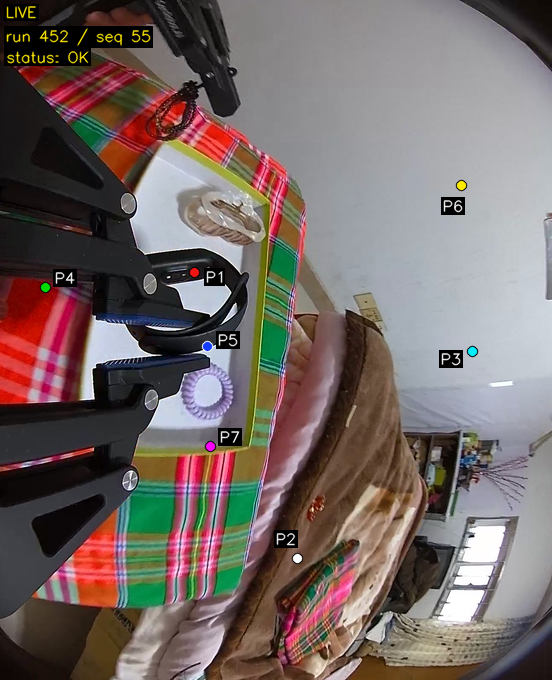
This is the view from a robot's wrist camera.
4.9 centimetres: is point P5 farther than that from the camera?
Yes.
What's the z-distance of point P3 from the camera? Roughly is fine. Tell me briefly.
106 centimetres or so.
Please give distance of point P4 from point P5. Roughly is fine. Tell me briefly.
Best guess: 15 centimetres.
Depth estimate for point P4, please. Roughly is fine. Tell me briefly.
About 14 centimetres from the camera.
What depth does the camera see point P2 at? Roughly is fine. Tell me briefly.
Maybe 35 centimetres.
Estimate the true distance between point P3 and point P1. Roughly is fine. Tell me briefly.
Around 146 centimetres.
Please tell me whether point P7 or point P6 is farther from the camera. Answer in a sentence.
I'd go with point P6.
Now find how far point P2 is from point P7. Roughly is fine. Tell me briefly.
36 centimetres
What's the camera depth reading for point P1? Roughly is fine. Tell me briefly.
Somewhere near 13 centimetres.
